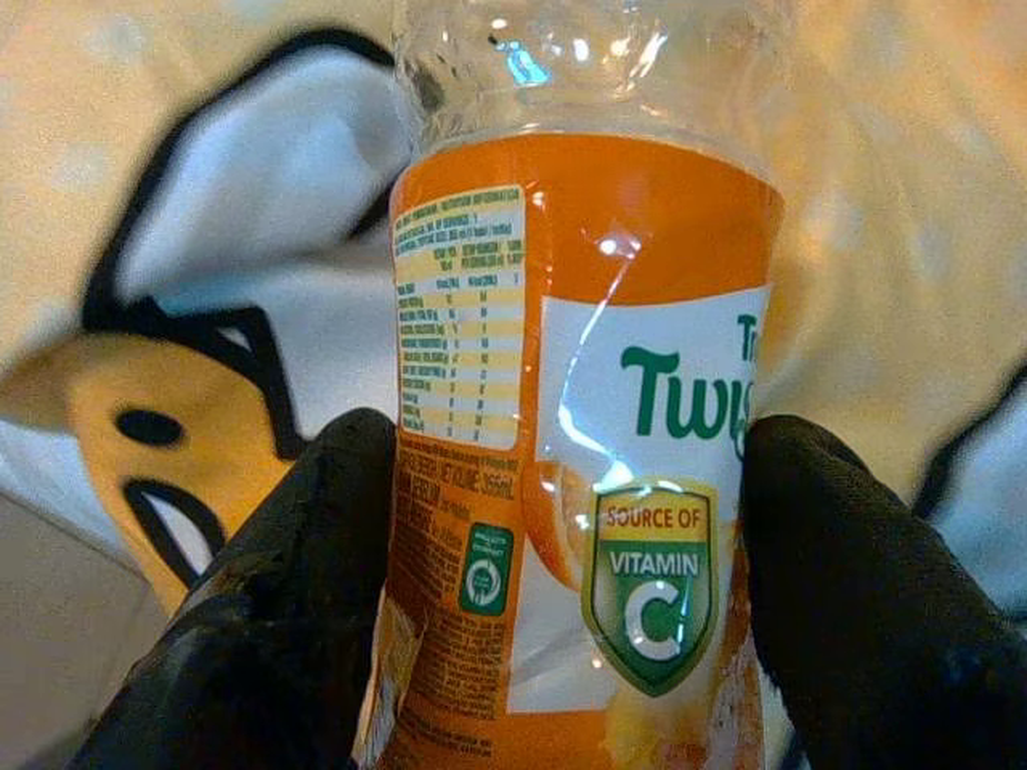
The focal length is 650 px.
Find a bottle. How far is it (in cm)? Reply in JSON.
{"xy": [586, 207], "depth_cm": 7.4}
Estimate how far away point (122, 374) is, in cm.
13.1
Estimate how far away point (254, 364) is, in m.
0.139
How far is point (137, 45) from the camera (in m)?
0.130
